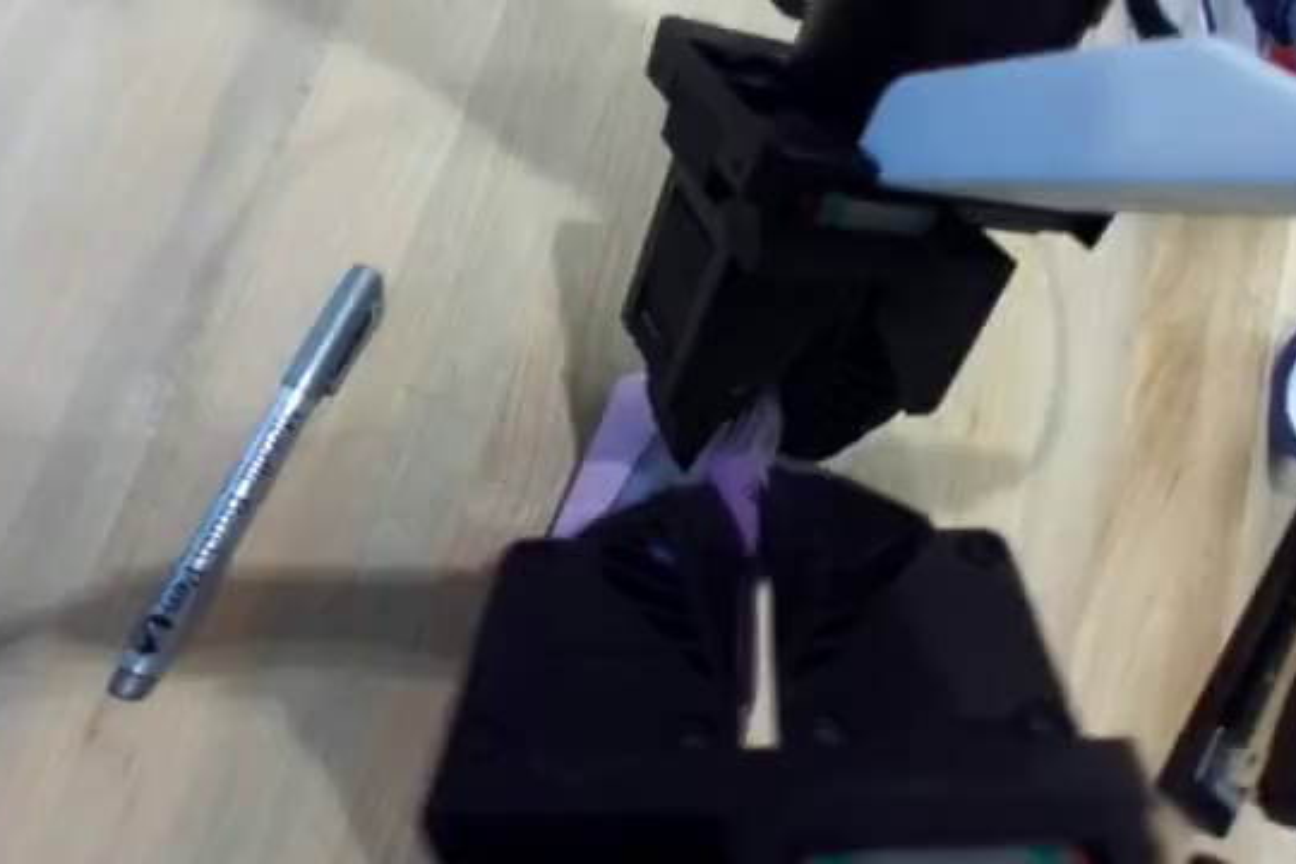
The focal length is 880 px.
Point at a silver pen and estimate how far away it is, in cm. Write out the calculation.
Location: (349, 315)
Endpoints: (121, 697), (376, 271)
Apparent size = √((376 - 121)² + (697 - 271)²) = 496 px
Actual size ≈ 14.3 cm
Depth = focal length × actual size / apparent size = 880 × 14.3 / 496 = 25.4 cm
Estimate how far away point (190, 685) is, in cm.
26.0
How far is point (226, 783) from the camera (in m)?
0.261
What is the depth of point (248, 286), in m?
0.276
